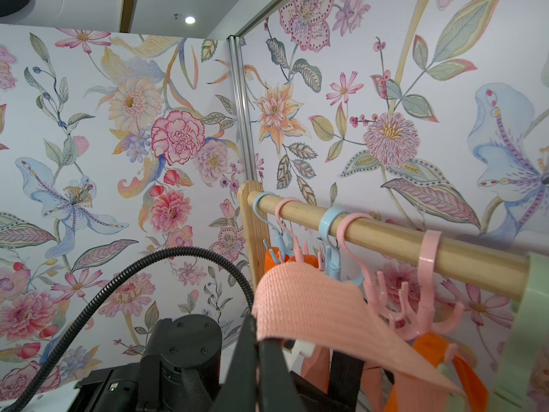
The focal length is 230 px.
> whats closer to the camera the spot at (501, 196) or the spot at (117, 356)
The spot at (501, 196).
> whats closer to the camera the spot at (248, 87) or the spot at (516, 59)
The spot at (516, 59).
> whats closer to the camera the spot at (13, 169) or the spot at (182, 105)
The spot at (13, 169).
